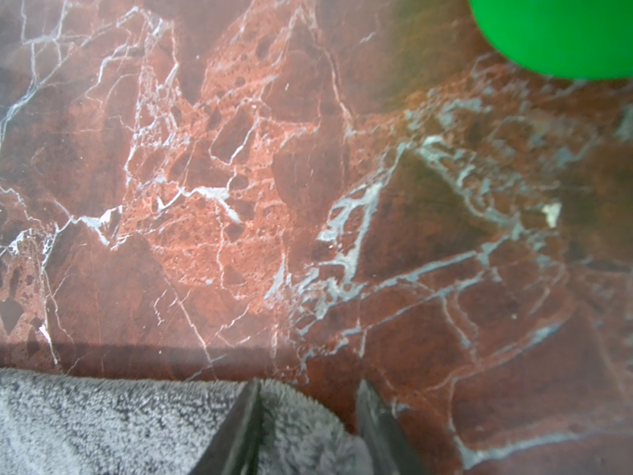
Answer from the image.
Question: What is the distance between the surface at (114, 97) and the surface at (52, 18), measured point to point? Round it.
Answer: roughly 9 cm

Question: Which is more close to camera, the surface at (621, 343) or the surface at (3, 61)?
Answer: the surface at (621, 343)

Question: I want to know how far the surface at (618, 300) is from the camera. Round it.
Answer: roughly 8 cm

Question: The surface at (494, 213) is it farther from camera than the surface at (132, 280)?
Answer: no

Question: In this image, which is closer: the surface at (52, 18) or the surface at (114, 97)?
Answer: the surface at (114, 97)

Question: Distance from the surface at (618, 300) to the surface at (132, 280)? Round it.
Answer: roughly 19 cm

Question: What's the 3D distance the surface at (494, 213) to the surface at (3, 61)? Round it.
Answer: roughly 34 cm

